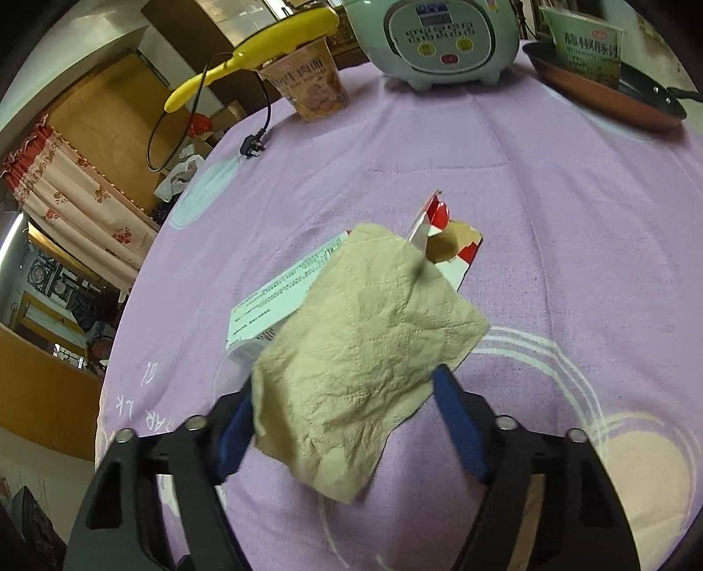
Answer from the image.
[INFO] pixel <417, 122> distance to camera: 22.4 cm.
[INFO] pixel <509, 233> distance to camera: 13.6 cm.
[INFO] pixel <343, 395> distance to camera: 9.9 cm.
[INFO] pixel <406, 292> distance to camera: 10.8 cm.
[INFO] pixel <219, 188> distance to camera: 34.9 cm.
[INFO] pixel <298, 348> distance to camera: 10.6 cm.
